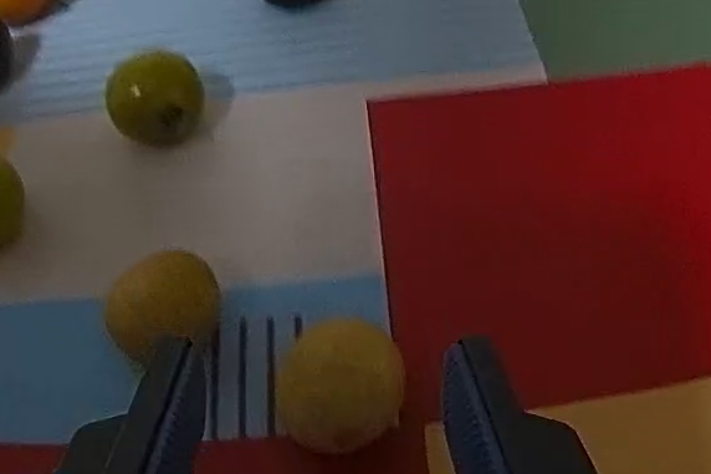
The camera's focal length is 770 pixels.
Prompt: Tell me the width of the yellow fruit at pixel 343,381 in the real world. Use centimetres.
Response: 2.6

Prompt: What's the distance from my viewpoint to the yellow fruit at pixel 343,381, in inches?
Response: 5.7

